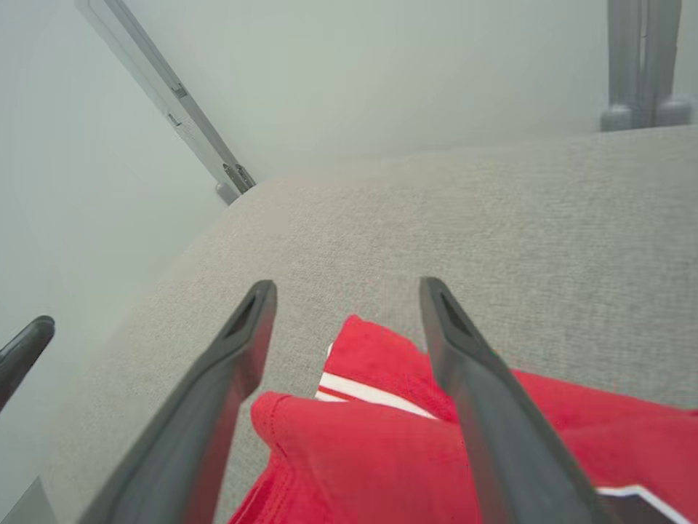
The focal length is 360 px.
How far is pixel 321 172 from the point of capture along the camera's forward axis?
0.491 m

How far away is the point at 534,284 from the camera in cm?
22.4

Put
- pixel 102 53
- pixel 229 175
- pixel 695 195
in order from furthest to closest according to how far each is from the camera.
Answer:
pixel 229 175 > pixel 102 53 > pixel 695 195

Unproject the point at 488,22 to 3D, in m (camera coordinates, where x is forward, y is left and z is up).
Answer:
(0.523, -0.204, 0.351)

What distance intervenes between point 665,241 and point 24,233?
96.3 centimetres

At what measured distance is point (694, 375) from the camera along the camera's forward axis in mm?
159

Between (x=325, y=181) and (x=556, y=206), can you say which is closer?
(x=556, y=206)

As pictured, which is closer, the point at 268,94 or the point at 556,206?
the point at 556,206

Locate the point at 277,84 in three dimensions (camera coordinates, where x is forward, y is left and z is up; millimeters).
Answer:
(804, 164, 406)

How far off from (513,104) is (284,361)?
56.5cm

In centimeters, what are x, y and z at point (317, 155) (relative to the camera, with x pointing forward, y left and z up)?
(91.8, 8.3, 27.5)

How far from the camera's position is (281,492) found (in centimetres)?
18.9

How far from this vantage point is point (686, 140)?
0.268 metres

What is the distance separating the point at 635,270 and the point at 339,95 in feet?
2.212

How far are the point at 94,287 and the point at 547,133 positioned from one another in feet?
3.205

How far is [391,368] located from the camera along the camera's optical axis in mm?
203

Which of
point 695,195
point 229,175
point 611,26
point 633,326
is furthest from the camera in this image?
point 229,175

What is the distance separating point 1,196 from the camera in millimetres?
638

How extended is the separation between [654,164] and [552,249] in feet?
0.354

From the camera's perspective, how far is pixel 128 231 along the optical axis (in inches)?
33.76

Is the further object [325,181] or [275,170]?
[275,170]

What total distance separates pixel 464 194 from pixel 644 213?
0.415 ft

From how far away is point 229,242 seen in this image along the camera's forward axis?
1.507 feet
